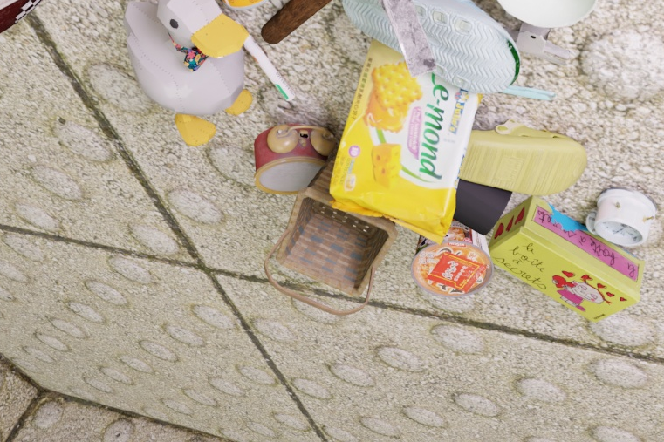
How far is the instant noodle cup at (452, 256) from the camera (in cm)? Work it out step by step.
Opposite edges: (411, 264), (493, 264)
True size across the line of sight ≈ 12.6 cm
Size in the image = 493 − 411 = 82 px
Focal length ≈ 800 px
Depth = focal length × true size / size in the image = 800 × 12.6 / 82 = 122.9 cm
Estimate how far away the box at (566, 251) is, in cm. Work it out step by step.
Opposite edges: (499, 219), (634, 303)
True size across the line of sight ≈ 24.6 cm
Size in the image = √((634 − 499)² + (303 − 219)²) = 159 px
Depth = focal length × true size / size in the image = 800 × 24.6 / 159 = 123.8 cm
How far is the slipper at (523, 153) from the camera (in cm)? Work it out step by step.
Opposite edges: (468, 141), (585, 168)
True size across the line of sight ≈ 16.0 cm
Size in the image = √((585 − 468)² + (168 − 141)²) = 120 px
Depth = focal length × true size / size in the image = 800 × 16.0 / 120 = 106.7 cm
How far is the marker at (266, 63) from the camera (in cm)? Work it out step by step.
Opposite edges: (245, 39), (293, 100)
True size across the line of sight ≈ 11.0 cm
Size in the image = √((293 − 245)² + (100 − 39)²) = 78 px
Depth = focal length × true size / size in the image = 800 × 11.0 / 78 = 112.8 cm
